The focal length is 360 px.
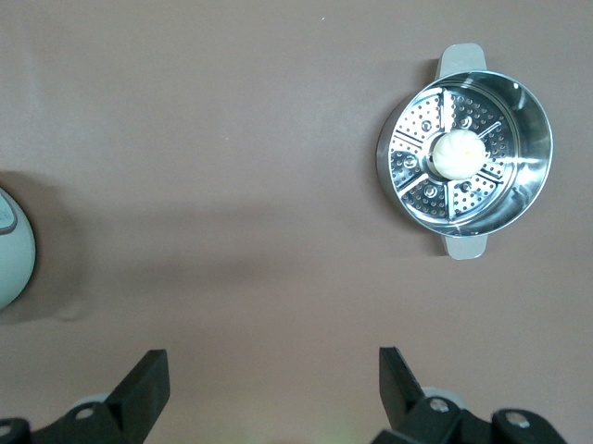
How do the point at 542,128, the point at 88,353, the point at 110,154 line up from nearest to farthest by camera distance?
the point at 542,128 < the point at 110,154 < the point at 88,353

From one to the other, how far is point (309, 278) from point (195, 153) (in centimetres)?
28.2

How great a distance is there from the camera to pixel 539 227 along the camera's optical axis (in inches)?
23.82

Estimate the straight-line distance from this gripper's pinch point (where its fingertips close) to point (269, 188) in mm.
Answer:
441

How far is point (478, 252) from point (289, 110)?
0.367m

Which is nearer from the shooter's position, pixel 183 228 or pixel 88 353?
pixel 183 228

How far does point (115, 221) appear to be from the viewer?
59.5 cm

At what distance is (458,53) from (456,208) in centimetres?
24.0

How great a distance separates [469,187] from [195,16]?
509 millimetres

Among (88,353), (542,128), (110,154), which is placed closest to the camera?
(542,128)

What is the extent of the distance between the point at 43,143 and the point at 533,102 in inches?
29.34

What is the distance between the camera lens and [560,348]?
0.648m

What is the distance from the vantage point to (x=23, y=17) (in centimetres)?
53.4

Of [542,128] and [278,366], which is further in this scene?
[278,366]

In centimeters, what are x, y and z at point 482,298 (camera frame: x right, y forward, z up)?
(32.4, 62.9, -13.2)

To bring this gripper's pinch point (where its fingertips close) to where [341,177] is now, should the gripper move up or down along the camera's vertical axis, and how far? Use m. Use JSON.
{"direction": "up", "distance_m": 0.135}

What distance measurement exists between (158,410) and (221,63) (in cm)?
52.4

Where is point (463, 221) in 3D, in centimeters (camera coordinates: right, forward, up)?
(27.5, 59.6, 0.3)

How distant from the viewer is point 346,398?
663 mm

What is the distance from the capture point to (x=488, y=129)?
1.875 feet

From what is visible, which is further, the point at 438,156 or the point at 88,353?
the point at 88,353

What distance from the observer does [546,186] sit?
1.944 ft

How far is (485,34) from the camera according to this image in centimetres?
54.6

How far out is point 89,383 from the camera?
0.652 metres

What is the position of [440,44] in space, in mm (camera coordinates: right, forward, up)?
(219, 548, 276)

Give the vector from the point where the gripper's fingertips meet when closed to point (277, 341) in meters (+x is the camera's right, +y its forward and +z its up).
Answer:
(-0.027, 0.476, -0.152)

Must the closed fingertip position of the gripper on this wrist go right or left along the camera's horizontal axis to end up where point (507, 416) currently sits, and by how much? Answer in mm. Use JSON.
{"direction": "right", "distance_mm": 68}
